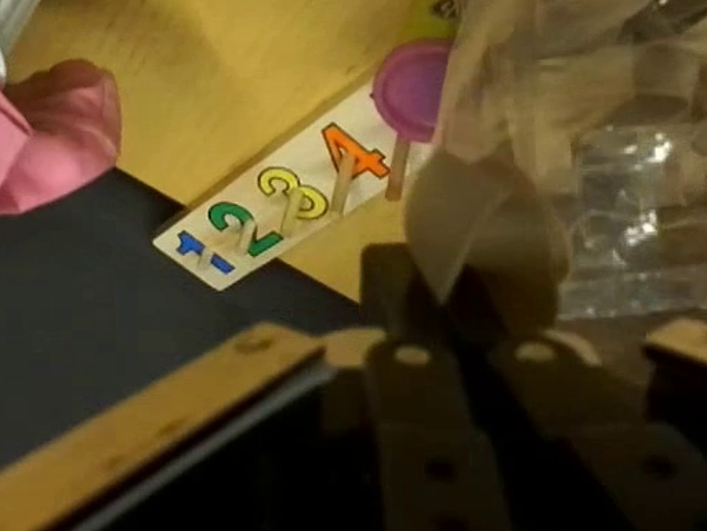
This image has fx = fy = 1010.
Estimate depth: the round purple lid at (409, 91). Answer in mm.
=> 425 millimetres
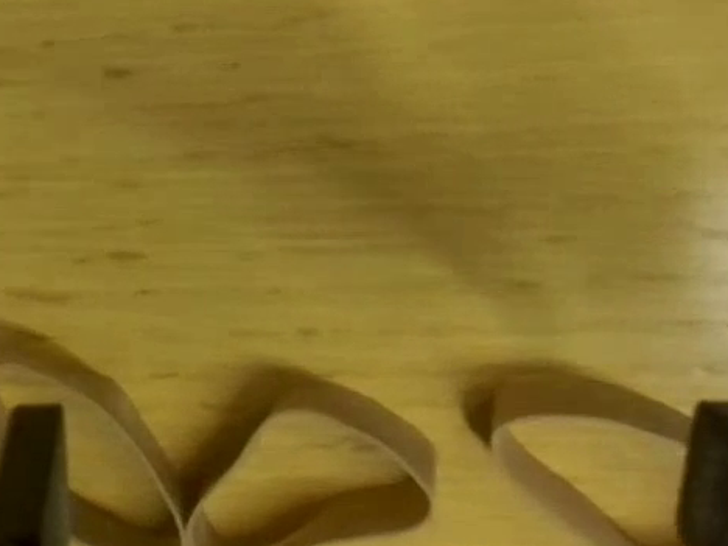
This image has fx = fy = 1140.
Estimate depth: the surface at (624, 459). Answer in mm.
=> 219 millimetres
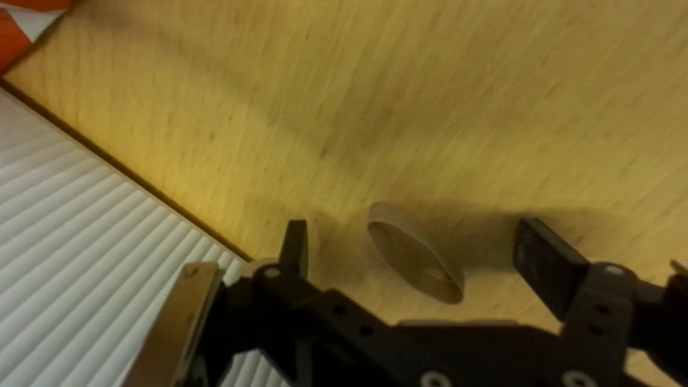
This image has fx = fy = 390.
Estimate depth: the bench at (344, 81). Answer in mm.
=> 148 millimetres
